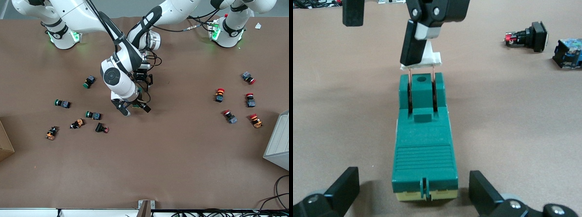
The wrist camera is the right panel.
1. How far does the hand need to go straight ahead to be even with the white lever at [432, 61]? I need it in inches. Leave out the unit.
1.6
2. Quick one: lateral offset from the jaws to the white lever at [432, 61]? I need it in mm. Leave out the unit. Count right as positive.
16
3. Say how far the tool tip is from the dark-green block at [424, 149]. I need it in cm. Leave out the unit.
4.3
